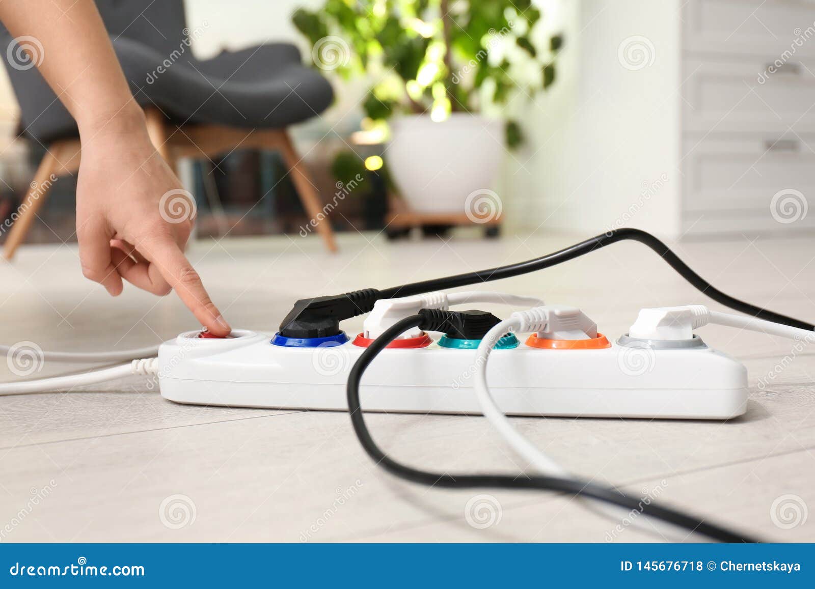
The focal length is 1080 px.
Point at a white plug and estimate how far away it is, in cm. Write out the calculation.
Pixel: (433, 301)
Edge pixels: (366, 318), (542, 301)
Span in pixels = √((542 − 366)² + (318 − 301)²) = 177 px
Physical span ≈ 11.6 cm
Distance = focal length × physical span ÷ span in pixels = 1080 × 11.6 ÷ 177 = 70.8 cm
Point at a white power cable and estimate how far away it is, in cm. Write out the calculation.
Pixel: (525, 444)
Edge pixels: (487, 332), (673, 540)
Span in pixels = √((673 − 487)² + (540 − 332)²) = 279 px
Physical span ≈ 15.1 cm
Distance = focal length × physical span ÷ span in pixels = 1080 × 15.1 ÷ 279 = 58.5 cm
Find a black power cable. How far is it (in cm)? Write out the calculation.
Pixel: (505, 479)
Edge pixels: (348, 391), (756, 541)
Span in pixels = √((756 − 348)² + (541 − 391)²) = 435 px
Physical span ≈ 21.9 cm
Distance = focal length × physical span ÷ span in pixels = 1080 × 21.9 ÷ 435 = 54.4 cm
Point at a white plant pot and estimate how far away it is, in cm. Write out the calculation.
Pixel: (447, 164)
Edge pixels: (390, 139), (499, 199)
Span in pixels = √((499 − 390)² + (199 − 139)²) = 124 px
Physical span ≈ 32.7 cm
Distance = focal length × physical span ÷ span in pixels = 1080 × 32.7 ÷ 124 = 284.8 cm
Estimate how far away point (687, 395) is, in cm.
65.6
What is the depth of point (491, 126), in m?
2.850
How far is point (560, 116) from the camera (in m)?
3.231
